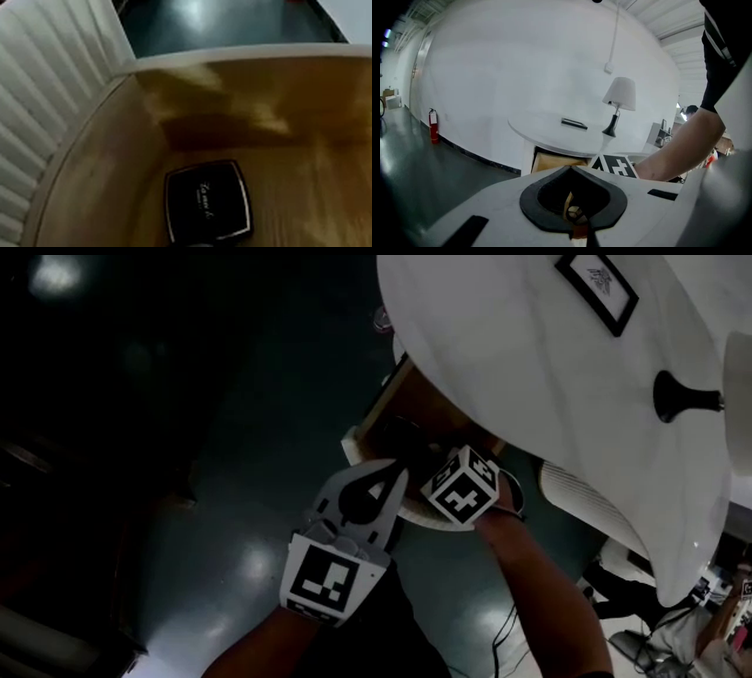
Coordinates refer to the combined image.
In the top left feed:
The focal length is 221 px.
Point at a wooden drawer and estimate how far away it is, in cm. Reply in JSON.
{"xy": [321, 108], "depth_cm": 15.3}
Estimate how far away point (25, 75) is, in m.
0.09
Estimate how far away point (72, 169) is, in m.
0.12
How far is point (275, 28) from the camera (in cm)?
121.4
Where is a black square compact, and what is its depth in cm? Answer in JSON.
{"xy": [208, 202], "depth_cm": 17.2}
